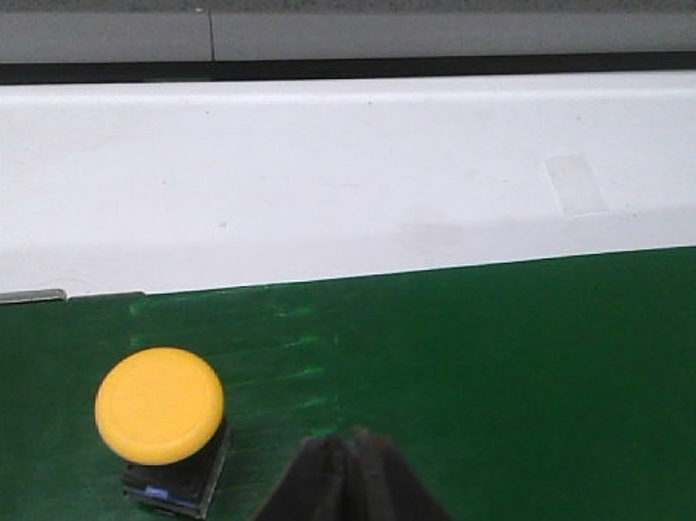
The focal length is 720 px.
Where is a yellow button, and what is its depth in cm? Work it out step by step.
Position in the image: (160, 399)
Edge pixels: (96, 406), (223, 406)
Size in pixels = 223 − 96 = 127 px
Physical size ≈ 3.9 cm
Distance from the camera = focal length × physical size ÷ size in pixels = 720 × 3.9 ÷ 127 = 22.1 cm
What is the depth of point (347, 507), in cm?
10.7
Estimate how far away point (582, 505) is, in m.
0.293
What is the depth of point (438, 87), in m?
0.501
